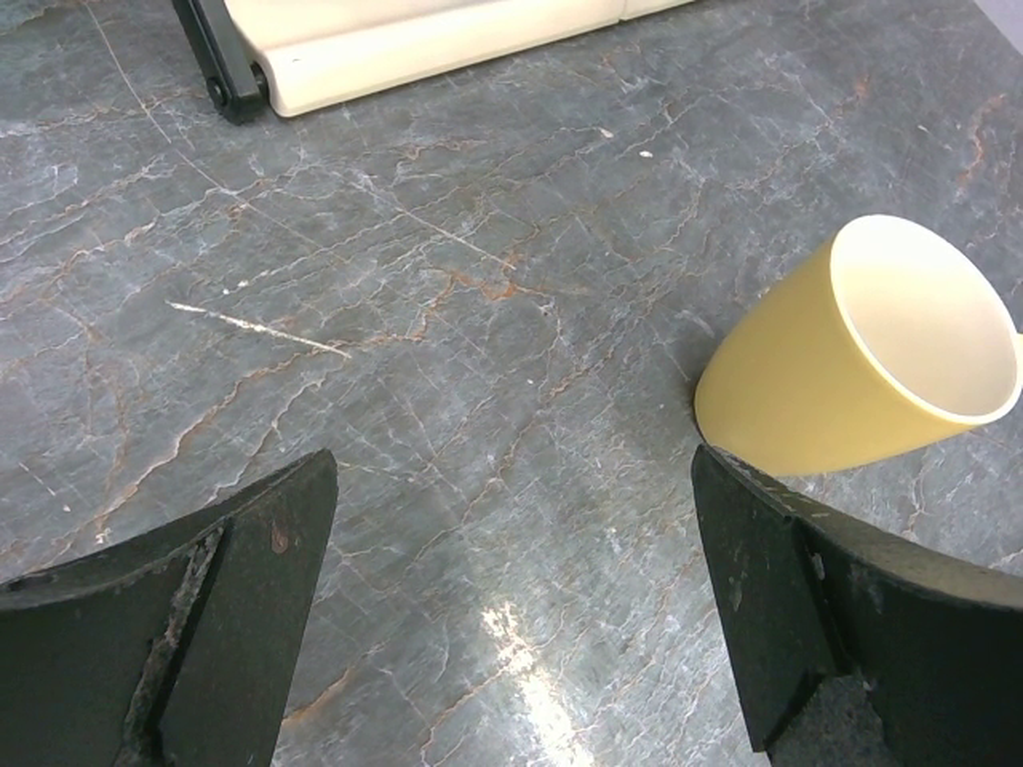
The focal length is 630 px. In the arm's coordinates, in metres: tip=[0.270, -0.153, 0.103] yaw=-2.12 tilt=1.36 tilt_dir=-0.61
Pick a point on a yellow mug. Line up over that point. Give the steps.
Yellow mug: pixel (793, 403)
Spot straight below the gripper: (443, 549)
Gap right in the image ≈ 0.113 m
Gap up in the image ≈ 0.046 m
Image right, in the arm's axes = (cos(yaw), sin(yaw)) = (cos(-2.12), sin(-2.12)) = (-0.522, -0.853)
Image up, in the arm's axes = (-sin(yaw), cos(yaw)) = (0.853, -0.522)
Move = gap right * image right + gap up * image up = 0.113 * (-0.522, -0.853) + 0.046 * (0.853, -0.522) = (-0.020, -0.120) m
New position = tip + move = (0.270, -0.153) + (-0.020, -0.120) = (0.250, -0.273) m
Distance to move = sqrt((-0.020)^2 + (-0.120)^2) = 0.122 m
Lined up already (within 0.02 m)? 0.122 >= 0.02, so no
